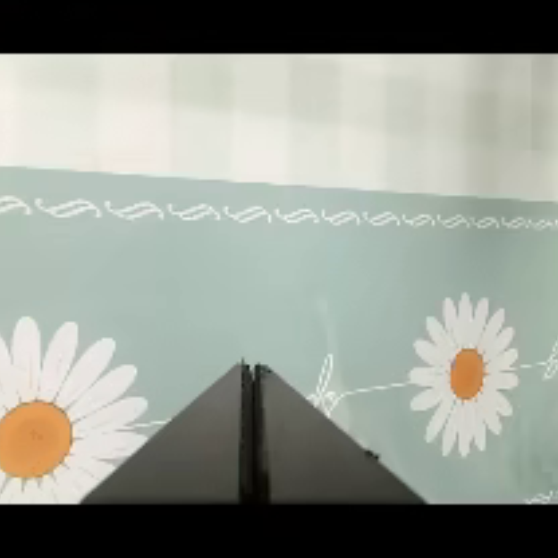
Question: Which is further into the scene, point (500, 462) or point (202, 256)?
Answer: point (500, 462)

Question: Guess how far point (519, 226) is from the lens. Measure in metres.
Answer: 0.496

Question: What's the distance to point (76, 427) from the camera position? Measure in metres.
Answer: 0.319

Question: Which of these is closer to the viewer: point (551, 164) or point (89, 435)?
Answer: point (89, 435)

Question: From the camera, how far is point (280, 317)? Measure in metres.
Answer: 0.383

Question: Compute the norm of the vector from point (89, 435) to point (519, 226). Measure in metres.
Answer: 0.349

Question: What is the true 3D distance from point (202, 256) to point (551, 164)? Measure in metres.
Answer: 0.313

